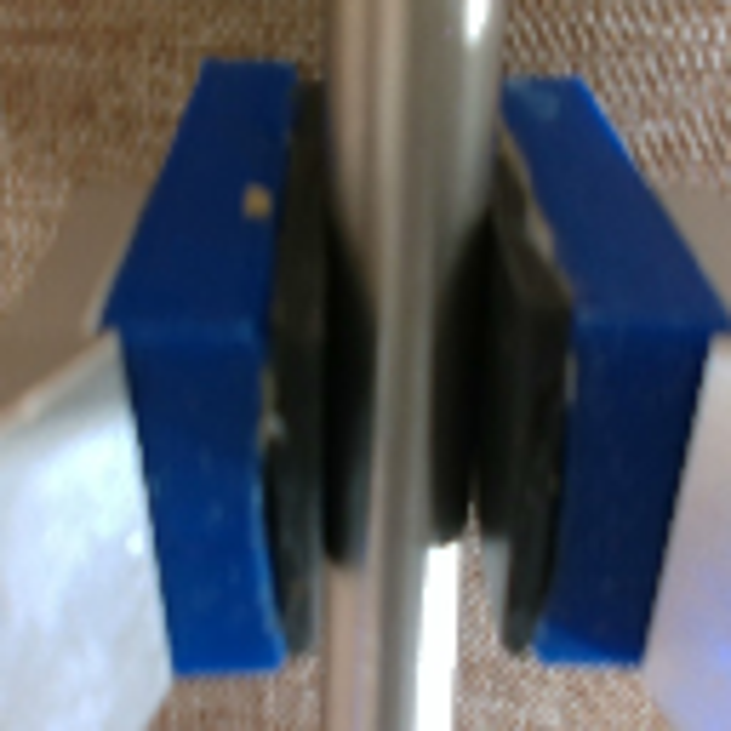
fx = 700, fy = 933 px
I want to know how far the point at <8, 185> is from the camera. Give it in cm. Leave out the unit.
23.4

